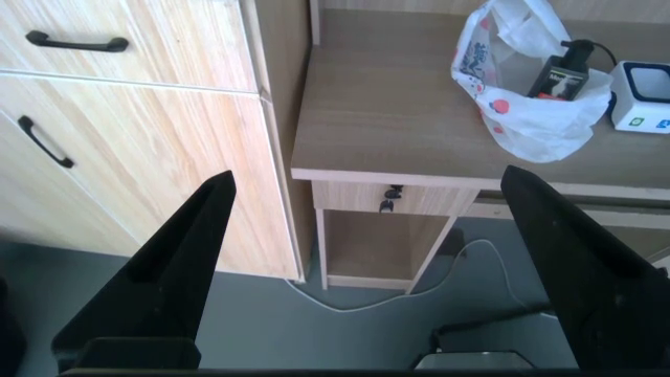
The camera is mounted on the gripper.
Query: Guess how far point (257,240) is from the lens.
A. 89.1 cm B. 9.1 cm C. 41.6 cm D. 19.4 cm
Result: A
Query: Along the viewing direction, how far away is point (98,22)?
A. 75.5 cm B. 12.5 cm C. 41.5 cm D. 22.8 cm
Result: C
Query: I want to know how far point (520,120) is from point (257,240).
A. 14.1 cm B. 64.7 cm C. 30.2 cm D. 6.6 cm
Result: B
